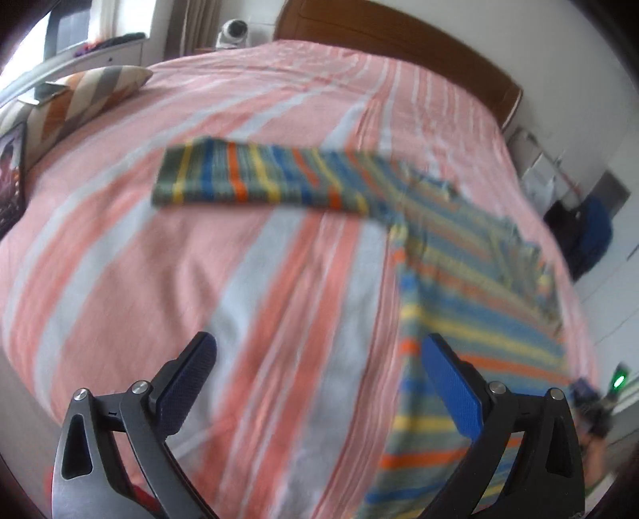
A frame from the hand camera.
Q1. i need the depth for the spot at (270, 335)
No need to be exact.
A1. Roughly 15 centimeters

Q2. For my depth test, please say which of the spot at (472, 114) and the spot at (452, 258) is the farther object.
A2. The spot at (472, 114)

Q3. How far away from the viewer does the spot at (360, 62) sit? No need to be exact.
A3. Roughly 108 centimeters

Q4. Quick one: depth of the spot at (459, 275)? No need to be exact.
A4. Roughly 23 centimeters

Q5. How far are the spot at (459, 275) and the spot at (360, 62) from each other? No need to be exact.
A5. Roughly 148 centimeters

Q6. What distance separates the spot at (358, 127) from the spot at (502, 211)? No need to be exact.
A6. Roughly 37 centimeters

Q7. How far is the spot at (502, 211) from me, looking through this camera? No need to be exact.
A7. Roughly 44 centimeters

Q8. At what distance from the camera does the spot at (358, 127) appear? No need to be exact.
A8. Roughly 40 centimeters

